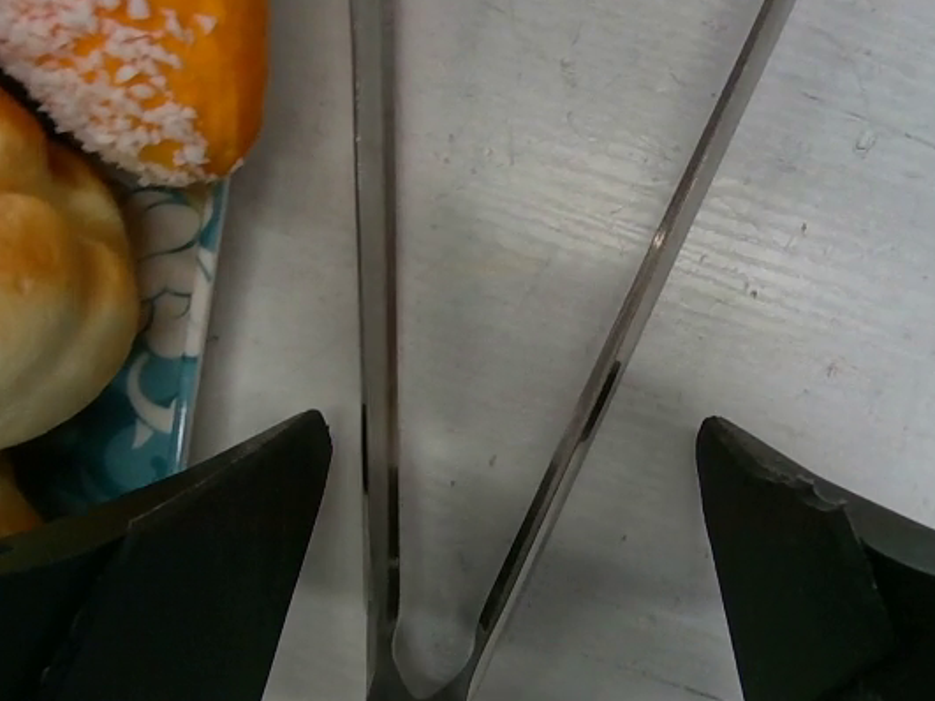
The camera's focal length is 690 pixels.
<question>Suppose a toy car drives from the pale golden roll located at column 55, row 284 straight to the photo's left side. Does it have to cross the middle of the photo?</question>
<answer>no</answer>
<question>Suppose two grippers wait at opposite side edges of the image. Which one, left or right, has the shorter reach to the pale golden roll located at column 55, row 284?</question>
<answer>left</answer>
